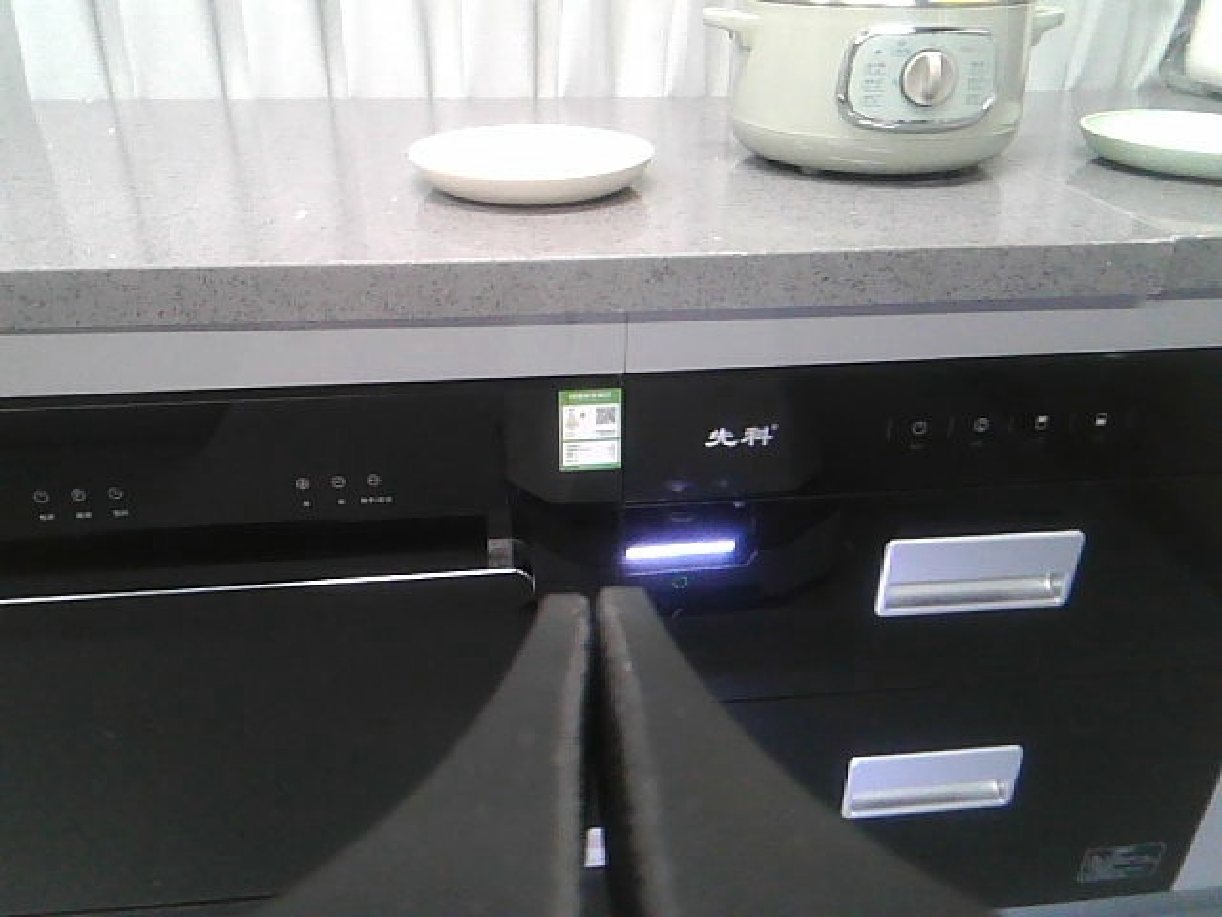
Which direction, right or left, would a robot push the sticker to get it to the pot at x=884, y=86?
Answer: Right
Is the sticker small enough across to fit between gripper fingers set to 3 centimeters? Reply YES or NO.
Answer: NO
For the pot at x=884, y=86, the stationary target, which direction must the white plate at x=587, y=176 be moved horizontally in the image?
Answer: Right
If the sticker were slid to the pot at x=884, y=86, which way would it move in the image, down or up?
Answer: Up
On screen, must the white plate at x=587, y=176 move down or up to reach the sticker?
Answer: Down
